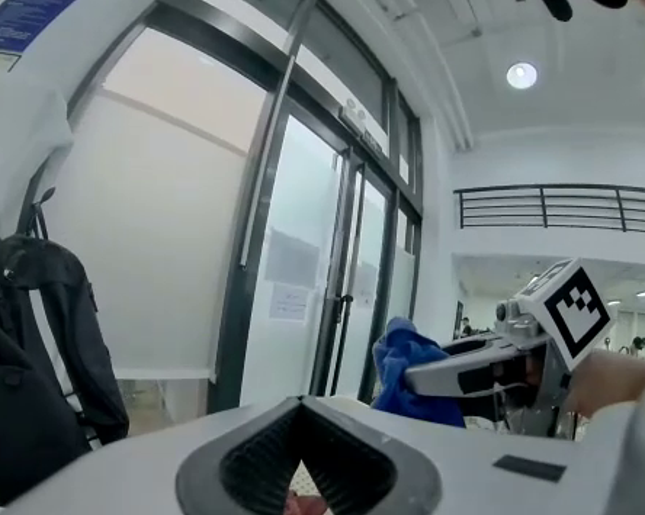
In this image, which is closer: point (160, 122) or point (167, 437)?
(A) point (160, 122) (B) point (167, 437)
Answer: B
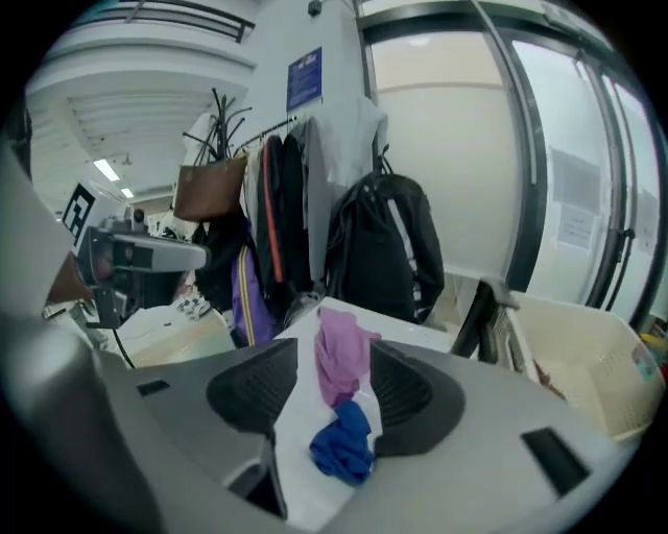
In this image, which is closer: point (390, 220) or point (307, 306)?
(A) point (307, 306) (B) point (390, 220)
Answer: B
